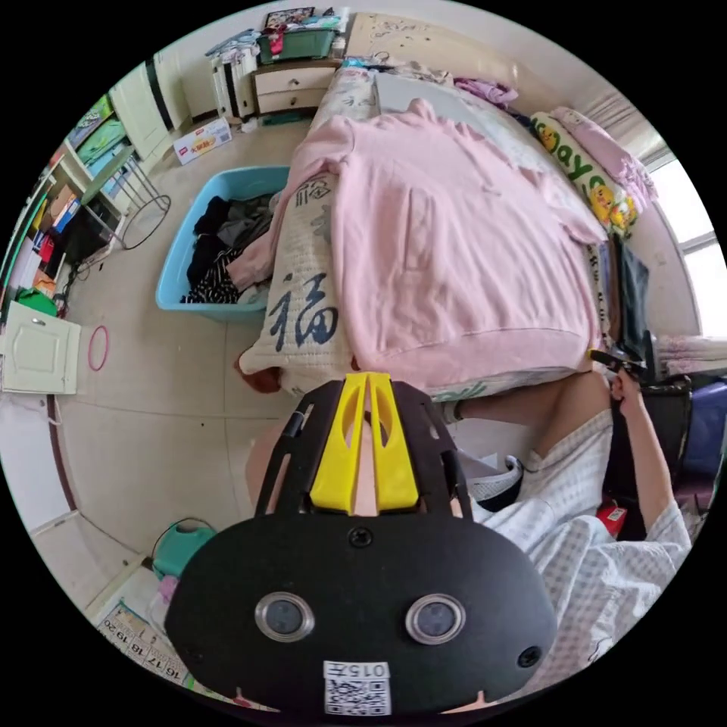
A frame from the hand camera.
[request] Need depth of the quilted bed at <303, 303> from the camera.
[reply] 26.1 centimeters
[request] Camera distance of point <213, 517>?
[reply] 65.5 centimeters
[request] Tell me which of point <479, 380> and point <279, 538> is more distant from the lens.
[reply] point <479, 380>
[request] Depth reading at point <252, 261>?
[reply] 51.2 centimeters
[request] Under 50 centimeters from the camera, point <448, 210>? Answer yes or no.
[reply] yes
[request] How much distance separates the camera from point <205, 256>?
[reply] 52.4 centimeters
